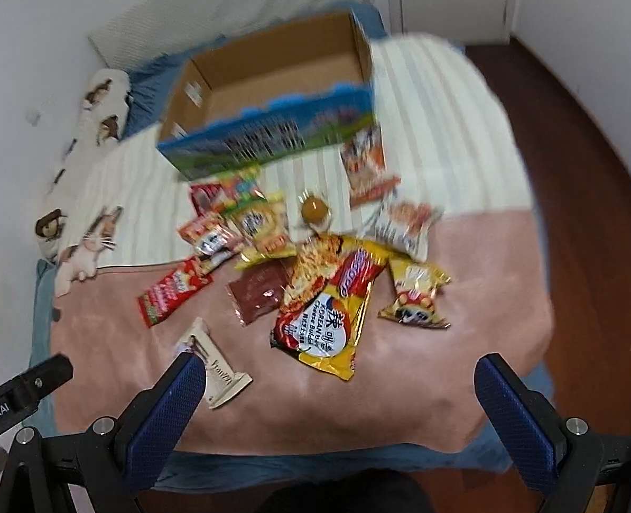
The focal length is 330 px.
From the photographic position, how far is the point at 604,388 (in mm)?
870

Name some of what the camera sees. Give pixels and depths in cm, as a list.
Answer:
- cardboard box (273, 93): 58.3 cm
- big yellow-and-red noodle bag (328, 305): 39.7 cm
- yellow panda packet (416, 292): 36.4 cm
- bed (289, 411): 40.3 cm
- small brown sachet (260, 289): 45.2 cm

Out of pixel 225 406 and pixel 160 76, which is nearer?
pixel 225 406

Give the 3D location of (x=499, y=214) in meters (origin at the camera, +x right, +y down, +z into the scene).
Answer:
(0.255, -0.060, 0.399)

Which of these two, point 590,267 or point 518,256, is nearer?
point 518,256

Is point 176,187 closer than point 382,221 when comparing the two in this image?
No

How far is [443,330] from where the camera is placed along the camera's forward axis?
0.376 meters

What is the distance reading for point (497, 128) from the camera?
0.435 meters

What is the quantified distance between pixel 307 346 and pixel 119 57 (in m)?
1.959

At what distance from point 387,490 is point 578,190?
5.352 feet

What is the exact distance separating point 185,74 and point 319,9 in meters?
1.313

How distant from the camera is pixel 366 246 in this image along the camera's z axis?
1.373 feet

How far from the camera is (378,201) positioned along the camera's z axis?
0.438 m

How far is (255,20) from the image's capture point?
138.3 cm

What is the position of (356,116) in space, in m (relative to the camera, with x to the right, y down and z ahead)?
(0.056, -0.200, 0.430)

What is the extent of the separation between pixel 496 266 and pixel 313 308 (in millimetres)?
248

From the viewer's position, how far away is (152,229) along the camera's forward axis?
53.1 cm

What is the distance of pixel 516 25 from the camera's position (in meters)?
1.580
